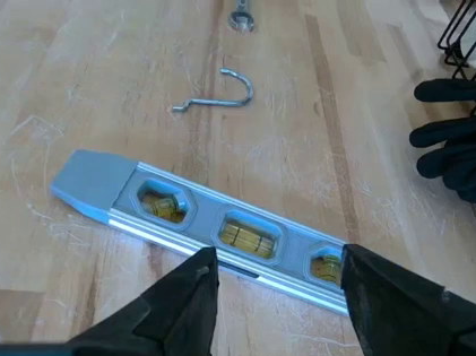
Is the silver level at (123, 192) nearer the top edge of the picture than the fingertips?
yes
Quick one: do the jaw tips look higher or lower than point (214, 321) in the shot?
higher
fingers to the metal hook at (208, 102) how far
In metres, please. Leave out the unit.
0.199
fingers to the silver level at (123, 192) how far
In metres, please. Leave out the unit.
0.126
